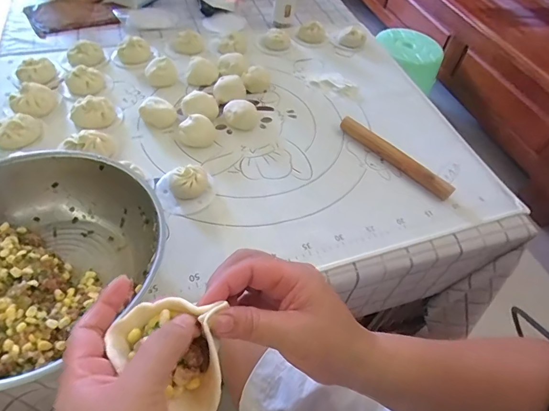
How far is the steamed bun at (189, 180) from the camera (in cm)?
52.9
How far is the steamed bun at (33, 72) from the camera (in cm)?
66.1
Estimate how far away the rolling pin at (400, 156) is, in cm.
60.1
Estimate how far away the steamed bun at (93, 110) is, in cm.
60.5
